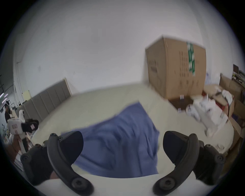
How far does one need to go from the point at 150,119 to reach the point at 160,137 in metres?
0.131

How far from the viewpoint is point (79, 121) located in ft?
1.586

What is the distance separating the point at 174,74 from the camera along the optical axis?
446 millimetres

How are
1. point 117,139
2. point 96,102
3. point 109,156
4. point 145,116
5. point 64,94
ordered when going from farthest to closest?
1. point 64,94
2. point 96,102
3. point 145,116
4. point 117,139
5. point 109,156

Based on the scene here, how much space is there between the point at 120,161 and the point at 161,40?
2.488ft

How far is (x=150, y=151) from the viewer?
23.3cm

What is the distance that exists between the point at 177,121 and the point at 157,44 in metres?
0.615

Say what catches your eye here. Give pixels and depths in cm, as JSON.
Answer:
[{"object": "shirt", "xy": [119, 142], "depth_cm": 29.9}]

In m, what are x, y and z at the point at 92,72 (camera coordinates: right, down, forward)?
(-0.496, -0.415, 1.089)

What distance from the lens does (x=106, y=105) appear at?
644 mm

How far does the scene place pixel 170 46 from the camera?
1.157 feet

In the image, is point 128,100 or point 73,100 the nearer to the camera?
point 128,100

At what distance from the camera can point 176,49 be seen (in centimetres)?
35.3

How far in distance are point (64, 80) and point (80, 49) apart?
2.168 ft

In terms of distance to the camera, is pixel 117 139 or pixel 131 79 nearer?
pixel 117 139

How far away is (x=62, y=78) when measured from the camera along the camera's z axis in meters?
1.141

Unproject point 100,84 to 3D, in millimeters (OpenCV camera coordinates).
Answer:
(-372, -236, 1172)

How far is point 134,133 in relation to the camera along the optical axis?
334mm
